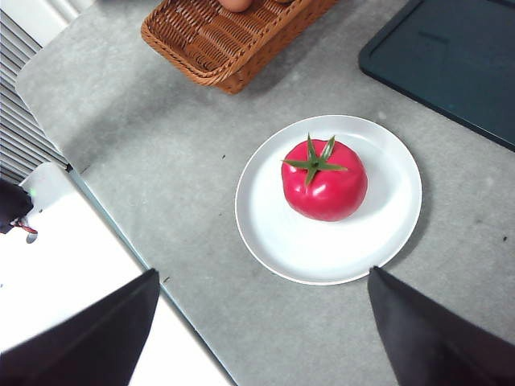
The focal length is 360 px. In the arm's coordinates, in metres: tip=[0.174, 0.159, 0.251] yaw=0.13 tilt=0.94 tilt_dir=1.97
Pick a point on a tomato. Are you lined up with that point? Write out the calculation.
Tomato: at (324, 176)
Going straight down, the gripper lands at: (354, 353)
Offset right in the image ~ 0.001 m
Offset up in the image ~ 0.135 m
Image right, in the arm's axes = (cos(yaw), sin(yaw)) = (cos(0.13), sin(0.13)) = (0.992, 0.130)
Image up, in the arm's axes = (-sin(yaw), cos(yaw)) = (-0.130, 0.992)
Move = offset right * image right + offset up * image up = 0.001 * (0.992, 0.130) + 0.135 * (-0.130, 0.992) = (-0.017, 0.134) m
New position = tip + move = (0.174, 0.159) + (-0.017, 0.134) = (0.157, 0.293) m
Length of the move = sqrt((-0.017)**2 + 0.134**2) = 0.135 m
Lined up (within 0.02 m)? 0.135 >= 0.02, so no
